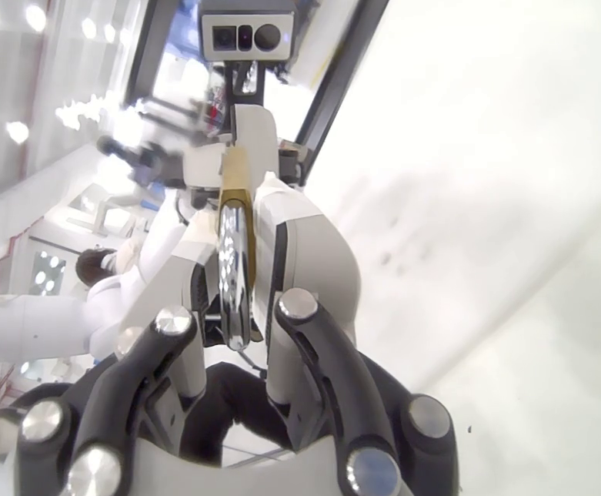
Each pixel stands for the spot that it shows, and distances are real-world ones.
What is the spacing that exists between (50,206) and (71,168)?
25.79 inches

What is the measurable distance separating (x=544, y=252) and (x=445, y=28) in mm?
268

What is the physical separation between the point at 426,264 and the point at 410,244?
0.030 m

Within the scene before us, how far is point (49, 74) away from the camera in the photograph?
411.7 centimetres

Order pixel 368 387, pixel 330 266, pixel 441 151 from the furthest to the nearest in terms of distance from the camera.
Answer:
pixel 441 151, pixel 330 266, pixel 368 387

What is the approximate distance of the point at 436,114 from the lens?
33.2 centimetres

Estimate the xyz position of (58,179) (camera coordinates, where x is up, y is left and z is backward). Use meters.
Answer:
(0.981, 3.506, -4.856)

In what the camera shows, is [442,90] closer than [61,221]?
Yes

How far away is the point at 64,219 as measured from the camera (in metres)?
4.918

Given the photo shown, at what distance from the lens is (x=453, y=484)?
7.0cm

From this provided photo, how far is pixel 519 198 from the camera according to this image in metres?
0.229

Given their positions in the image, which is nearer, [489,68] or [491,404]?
[491,404]

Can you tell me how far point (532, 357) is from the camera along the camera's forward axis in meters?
0.193

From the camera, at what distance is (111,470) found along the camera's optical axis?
0.182 feet

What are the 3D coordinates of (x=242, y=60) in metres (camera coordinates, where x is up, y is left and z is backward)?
(0.128, 0.039, -0.242)

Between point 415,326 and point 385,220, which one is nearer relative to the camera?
point 415,326

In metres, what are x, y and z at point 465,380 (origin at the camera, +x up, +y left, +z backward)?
(-0.074, -0.092, -0.223)

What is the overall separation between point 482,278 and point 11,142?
553.8 cm

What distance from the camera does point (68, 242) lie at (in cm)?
489.2

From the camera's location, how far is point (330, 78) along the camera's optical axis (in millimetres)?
1450

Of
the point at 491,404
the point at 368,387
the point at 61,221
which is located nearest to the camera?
the point at 368,387

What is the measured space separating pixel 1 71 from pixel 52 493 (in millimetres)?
5146

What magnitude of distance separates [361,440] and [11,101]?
5412 mm
